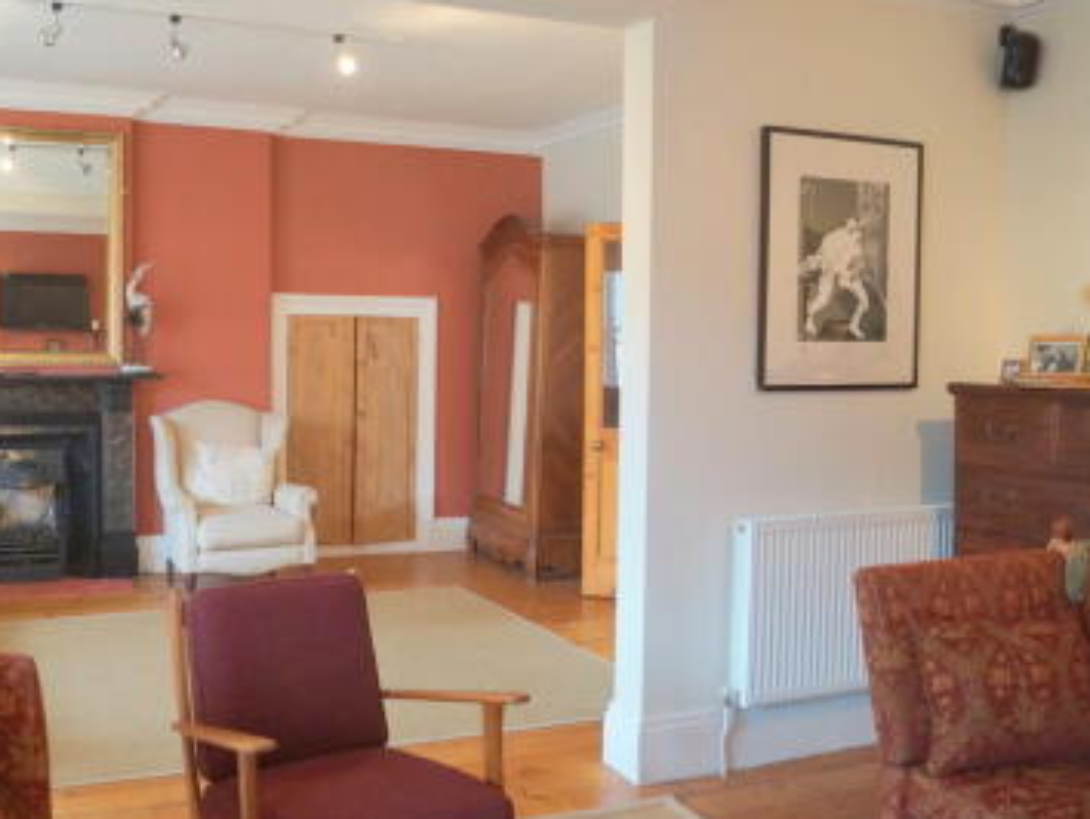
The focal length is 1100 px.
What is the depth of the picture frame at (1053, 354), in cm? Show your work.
Edges: (1026, 354), (1088, 354)
Actual span ≈ 19.0 cm
Span in pixels = 1088 - 1026 = 62 px
Depth = focal length · actual span / span in pixels = 1100 · 19.0 / 62 = 337.1 cm
